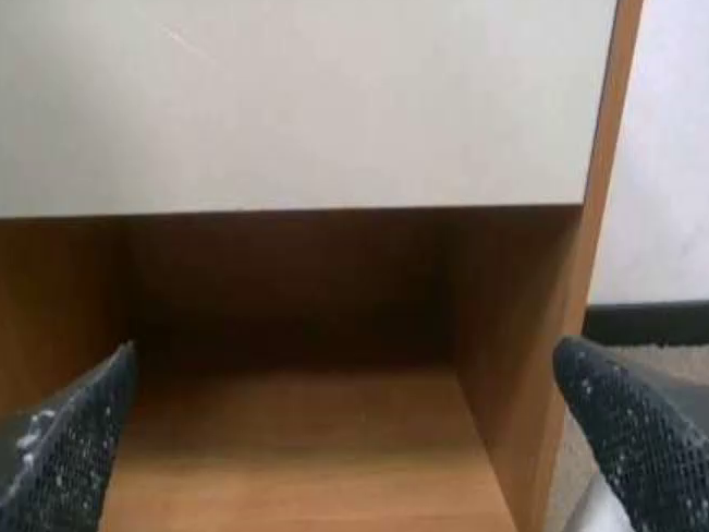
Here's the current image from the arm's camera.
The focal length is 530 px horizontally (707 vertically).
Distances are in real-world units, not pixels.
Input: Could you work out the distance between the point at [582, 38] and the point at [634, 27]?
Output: 2.8 centimetres.
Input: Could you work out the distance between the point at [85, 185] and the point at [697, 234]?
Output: 75.0 centimetres.
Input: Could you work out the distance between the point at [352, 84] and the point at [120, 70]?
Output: 12.4 centimetres.
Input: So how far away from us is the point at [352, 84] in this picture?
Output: 29.5 centimetres.
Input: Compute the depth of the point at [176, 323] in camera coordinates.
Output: 63.6 centimetres.
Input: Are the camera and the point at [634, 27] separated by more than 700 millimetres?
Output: No.
